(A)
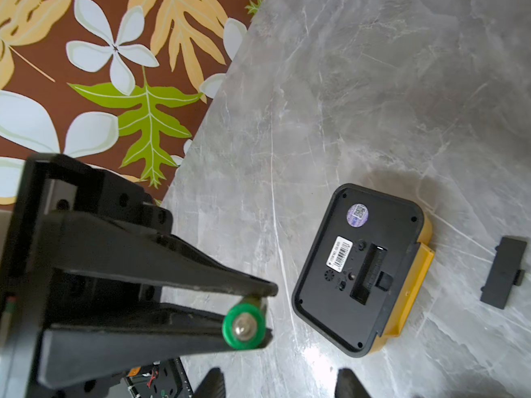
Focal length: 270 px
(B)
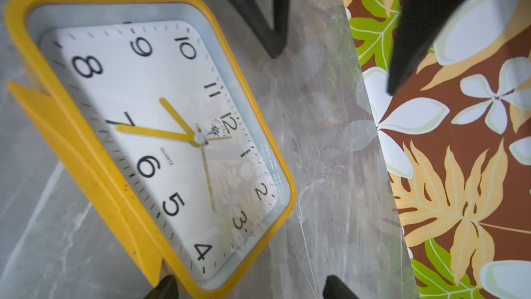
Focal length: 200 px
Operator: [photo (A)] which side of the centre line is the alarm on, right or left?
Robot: right
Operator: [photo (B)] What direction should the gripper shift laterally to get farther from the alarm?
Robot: right
